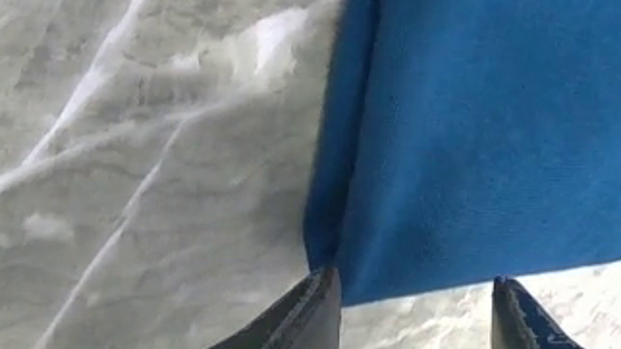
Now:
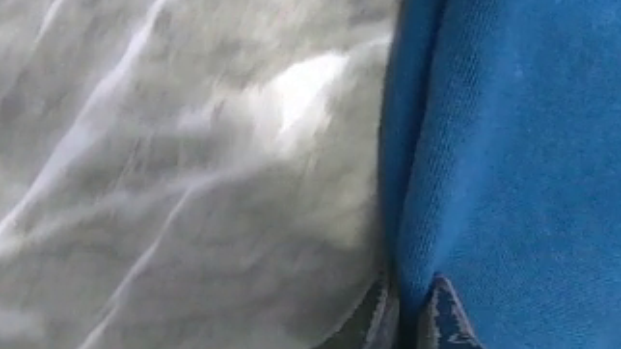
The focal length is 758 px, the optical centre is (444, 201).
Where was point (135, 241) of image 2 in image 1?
[142, 162]
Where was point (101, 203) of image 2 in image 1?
[114, 130]
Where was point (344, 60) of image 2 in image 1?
[304, 15]
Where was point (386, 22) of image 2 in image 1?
out of view
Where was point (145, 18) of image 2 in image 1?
out of view
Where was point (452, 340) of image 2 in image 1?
on the gripper
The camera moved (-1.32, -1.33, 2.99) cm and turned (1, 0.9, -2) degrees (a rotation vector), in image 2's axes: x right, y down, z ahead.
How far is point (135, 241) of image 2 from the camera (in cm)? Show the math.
Match in image 1: (142, 162)
Lens distortion: small
Corrected for the turn = (142, 162) rotated by (-1, -0.9, 2) degrees = (130, 164)
Parallax in y = 164 − 241 = -77 px
Pixels from centre = 164 − 201 = -37 px
Depth = (focal length × move down − pixels from centre × move ahead) / parallax = (758 × (-1.33) − (-37) × 2.99) / (-77) = (-1008.14 − (-110.63)) / (-77) = -897.51 / (-77) = 11.7 cm
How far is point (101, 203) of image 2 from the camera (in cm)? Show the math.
Match in image 1: (114, 130)
Lens distortion: small
Corrected for the turn = (114, 130) rotated by (-1, -0.9, 2) degrees = (103, 131)
Parallax in y = 131 − 203 = -72 px
Pixels from centre = 131 − 201 = -70 px
Depth = (focal length × move down − pixels from centre × move ahead) / parallax = (758 × (-1.33) − (-70) × 2.99) / (-72) = (-1008.14 − (-209.3)) / (-72) = -798.84 / (-72) = 11.1 cm
